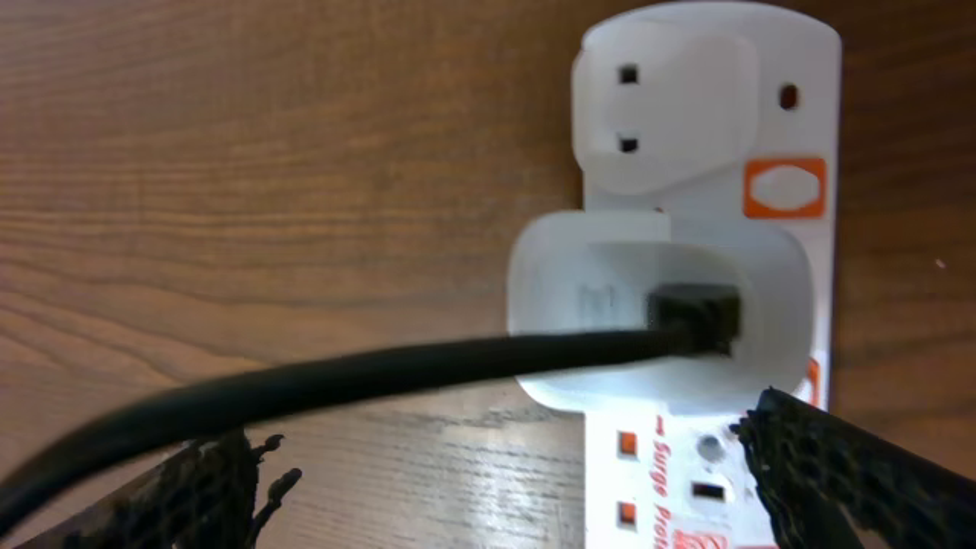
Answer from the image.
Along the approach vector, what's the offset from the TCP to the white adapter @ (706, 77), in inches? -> approximately 2.6 inches
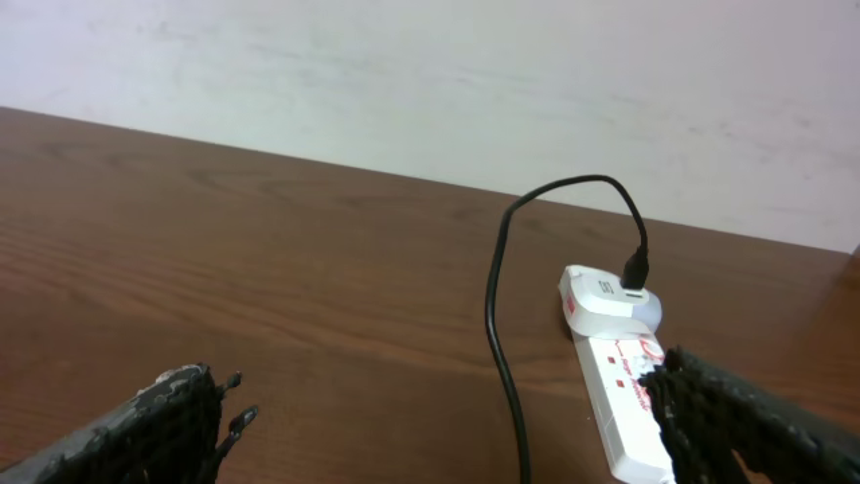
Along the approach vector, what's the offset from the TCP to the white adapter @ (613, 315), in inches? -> approximately 8.2 inches
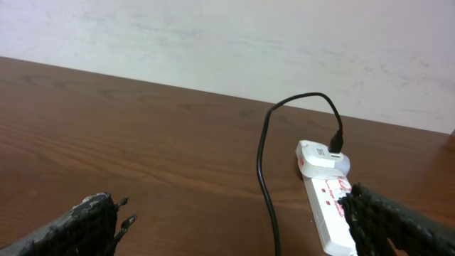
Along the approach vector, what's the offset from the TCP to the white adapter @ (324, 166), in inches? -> approximately 8.2 inches
